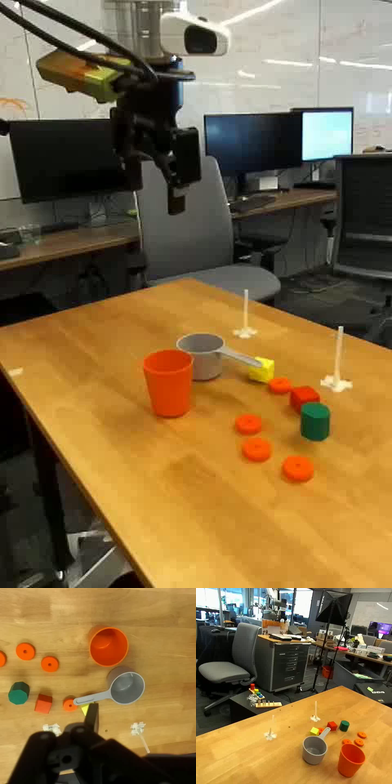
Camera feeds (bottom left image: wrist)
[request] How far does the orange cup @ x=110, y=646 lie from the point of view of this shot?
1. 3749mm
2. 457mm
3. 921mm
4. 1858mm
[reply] 2
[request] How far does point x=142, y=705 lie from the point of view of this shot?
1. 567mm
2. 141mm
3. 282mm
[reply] 1
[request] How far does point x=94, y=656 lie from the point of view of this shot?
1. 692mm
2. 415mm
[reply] 2
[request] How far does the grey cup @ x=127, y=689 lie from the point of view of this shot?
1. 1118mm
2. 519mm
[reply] 2
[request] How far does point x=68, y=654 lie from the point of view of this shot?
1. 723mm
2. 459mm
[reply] 2
